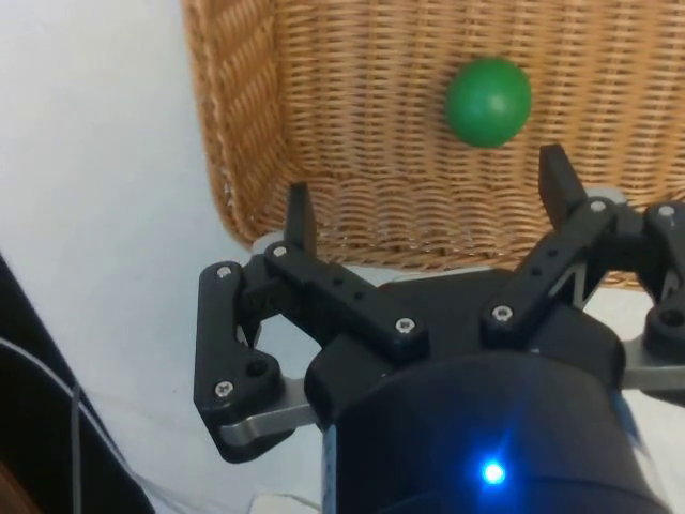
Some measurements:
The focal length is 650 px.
(1) the camera and pixel <282, 183> more than 20 inches apart?
Solution: nope
(2) Depth-wise, pixel <47, 123> or the ball near <488, 101>: which comes first? Tell me briefly.
Solution: For pixel <47, 123> versus the ball near <488, 101>, closer to the camera is the ball near <488, 101>.
(3) Verify: pixel <664, 17> has smaller depth from the camera than pixel <122, 198>.
Solution: yep
(4) Roughly how much farther back than pixel <625, 138> is pixel <122, 326>? Tell me briefly.
Solution: The camera's distance to pixel <122, 326> is greater than its distance to pixel <625, 138> by 6.9 inches.
(5) If I'm looking through this camera, how far away is pixel <19, 49>? Tell me briefly.
Solution: The distance from the camera to pixel <19, 49> is 15.3 inches.
(6) How much distance lies between the ball near <488, 101> and pixel <282, 183>, point to point? Tell me briefly.
Solution: The ball near <488, 101> and pixel <282, 183> are 5.2 inches apart.
(7) How far apart are pixel <19, 49> and pixel <664, 17> in real space, point to point? Tell me briefly.
Solution: Going straight from pixel <19, 49> to pixel <664, 17> covers 14.0 inches.
